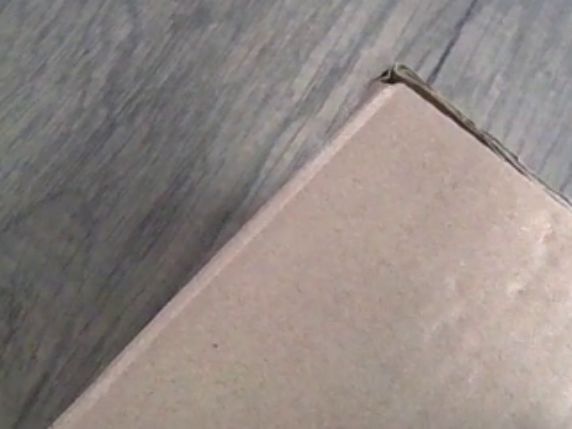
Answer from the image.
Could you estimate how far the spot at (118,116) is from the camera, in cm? 21.9 centimeters
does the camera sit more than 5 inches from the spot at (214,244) yes
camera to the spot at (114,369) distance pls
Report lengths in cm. 10.1 centimeters
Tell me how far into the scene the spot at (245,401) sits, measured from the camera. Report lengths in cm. 10.0 centimeters
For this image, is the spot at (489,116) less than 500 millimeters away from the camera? yes
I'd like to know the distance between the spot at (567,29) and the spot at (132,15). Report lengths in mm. 144 millimeters
